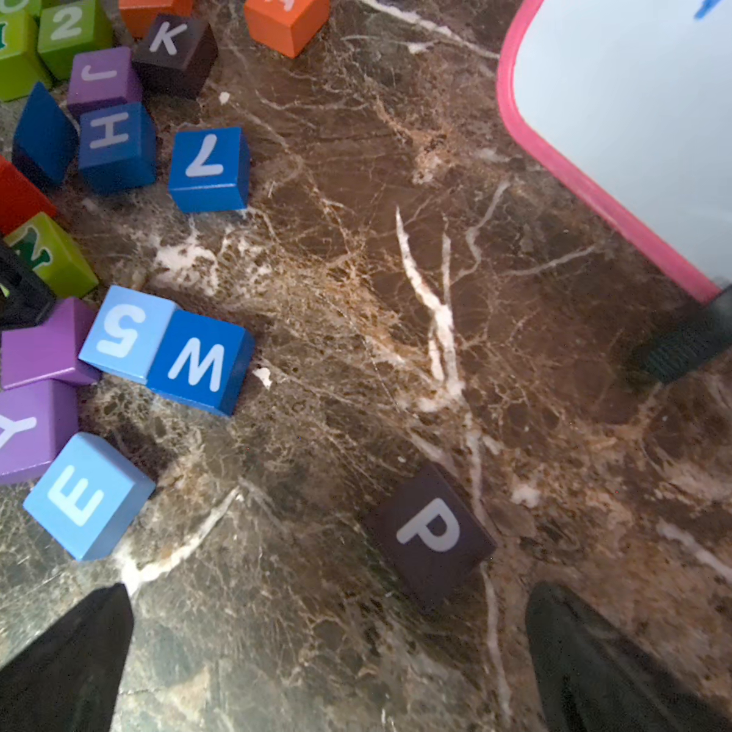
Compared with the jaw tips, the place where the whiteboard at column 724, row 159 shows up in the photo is higher.
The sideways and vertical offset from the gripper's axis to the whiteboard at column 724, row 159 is 11.1 cm right and 8.7 cm up.
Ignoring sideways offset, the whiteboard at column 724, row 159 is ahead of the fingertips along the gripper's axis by 6.5 cm.
